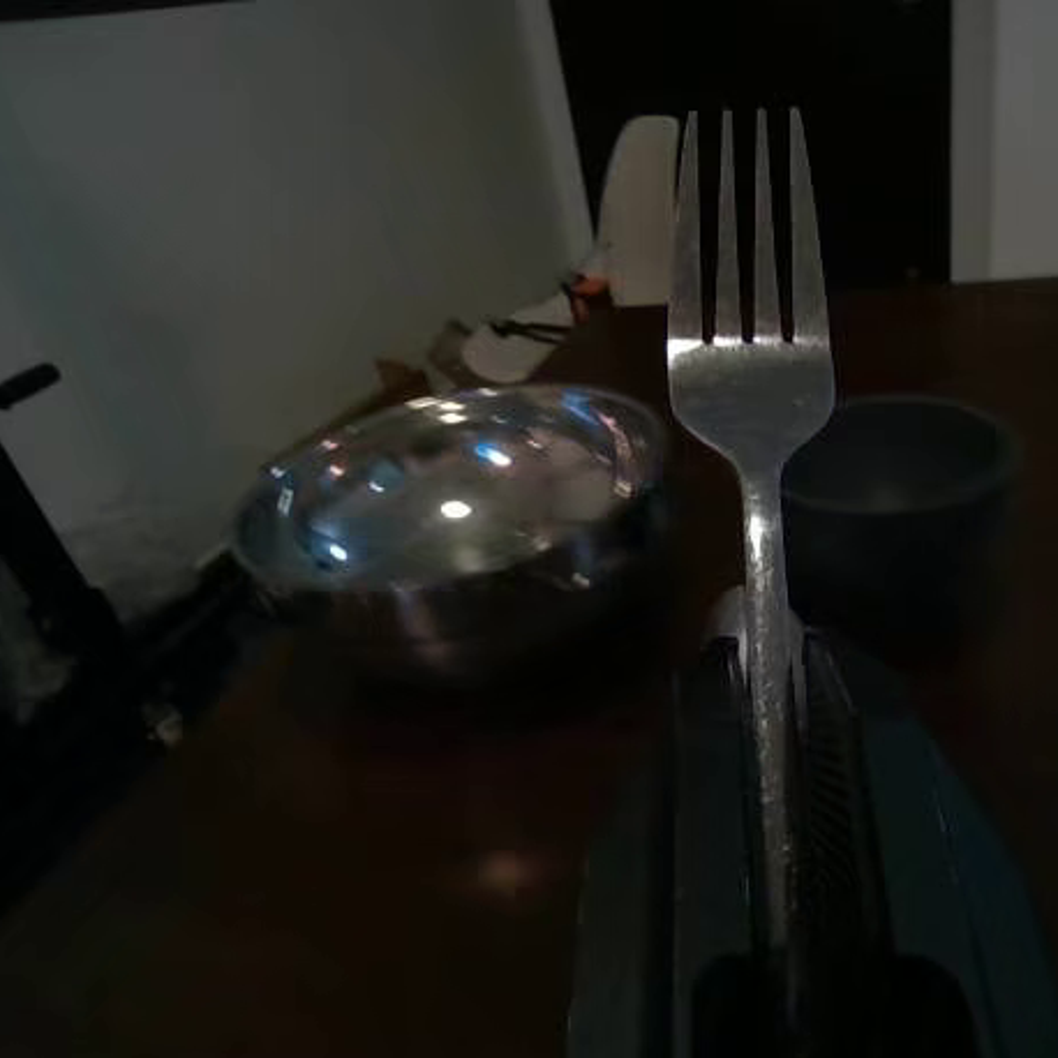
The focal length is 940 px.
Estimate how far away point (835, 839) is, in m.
0.080
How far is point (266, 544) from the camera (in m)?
0.360
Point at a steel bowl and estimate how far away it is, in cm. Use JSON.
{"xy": [460, 532], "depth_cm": 39.3}
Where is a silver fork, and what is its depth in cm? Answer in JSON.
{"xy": [751, 391], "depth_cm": 12.8}
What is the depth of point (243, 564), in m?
0.331
